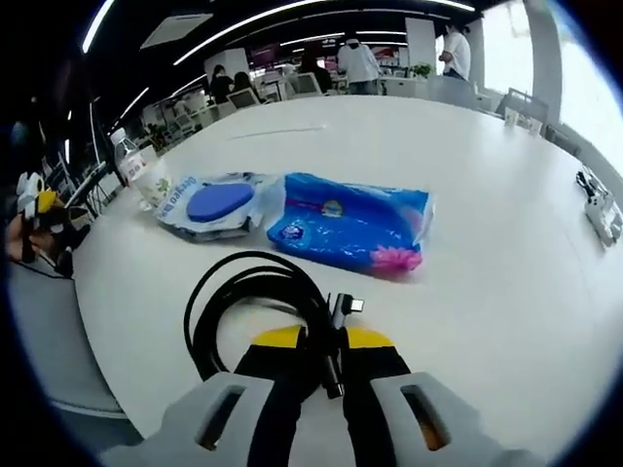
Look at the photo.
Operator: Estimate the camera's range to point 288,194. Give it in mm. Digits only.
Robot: 184
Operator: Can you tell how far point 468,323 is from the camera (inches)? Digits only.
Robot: 4.2
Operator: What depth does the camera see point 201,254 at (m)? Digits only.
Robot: 0.189
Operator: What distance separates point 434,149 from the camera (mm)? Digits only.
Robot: 292
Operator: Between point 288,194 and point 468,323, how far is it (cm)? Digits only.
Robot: 18.4
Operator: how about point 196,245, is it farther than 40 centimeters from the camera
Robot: No
